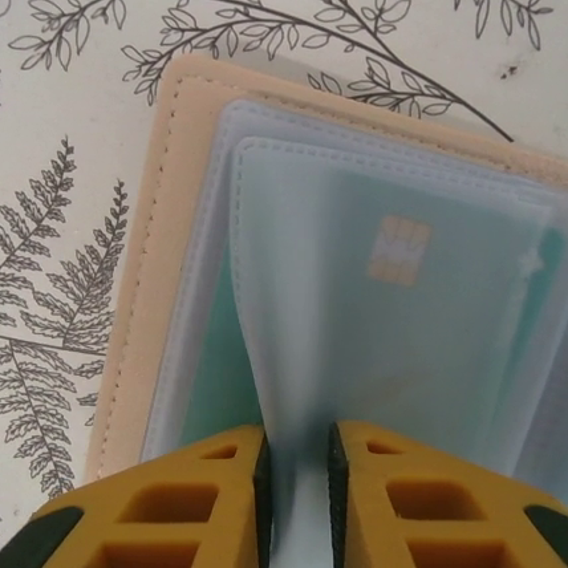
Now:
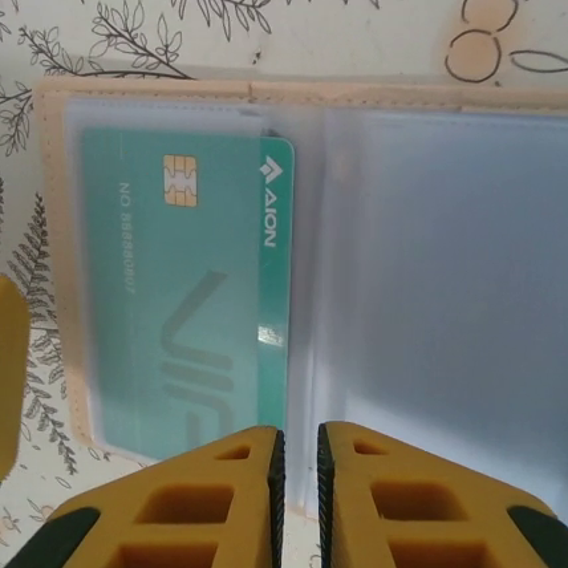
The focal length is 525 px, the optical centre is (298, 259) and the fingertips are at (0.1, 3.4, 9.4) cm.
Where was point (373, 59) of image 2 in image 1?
out of view
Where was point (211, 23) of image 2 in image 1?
[461, 6]
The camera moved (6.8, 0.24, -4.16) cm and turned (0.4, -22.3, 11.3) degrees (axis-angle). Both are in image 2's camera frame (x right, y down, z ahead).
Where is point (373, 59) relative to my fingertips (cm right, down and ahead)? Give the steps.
Match in image 1: out of view, so can't triangulate
Estimated depth ≈ 10.1 cm
Right of the camera = (x - centre x) × depth / focal length = (373 - 298) × 10.1 / 525 = 1.4 cm
Down from the camera = (y - centre y) × depth / focal length = (59 - 259) × 10.1 / 525 = -3.8 cm
Offset = (right, down, depth) - fingertips = (1.4, -3.8, 10.1) - (0.1, 3.4, 9.4) = (1.3, -7.2, 0.7) cm
Between the fingers? no
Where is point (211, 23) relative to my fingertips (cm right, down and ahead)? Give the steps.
Match in image 1: (461, 6)
Lens distortion: small
With the camera's turn undone = (461, 6) rotated by (-0.4, 22.3, -11.3) degrees = (657, -97)
Shift in x = 657 - 211 = 446 px
Pixels from centre = 657 - 298 = 359 px
Depth = (focal length × move right - pixels from centre × move ahead) / shift = (525 × 6.8 - 359 × (-4.16)) / 446 = (3570 - (-1493.44)) / 446 = 5063.44 / 446 = 11.4 cm
Right of the camera = (x - centre x) × depth / focal length = (211 - 298) × 11.4 / 525 = -1.9 cm
Down from the camera = (y - centre y) × depth / focal length = (23 - 259) × 11.4 / 525 = -5.1 cm
Offset = (right, down, depth) - fingertips = (-1.9, -5.1, 11.4) - (0.1, 3.4, 9.4) = (-2.0, -8.5, 2.0) cm
Between the fingers? no
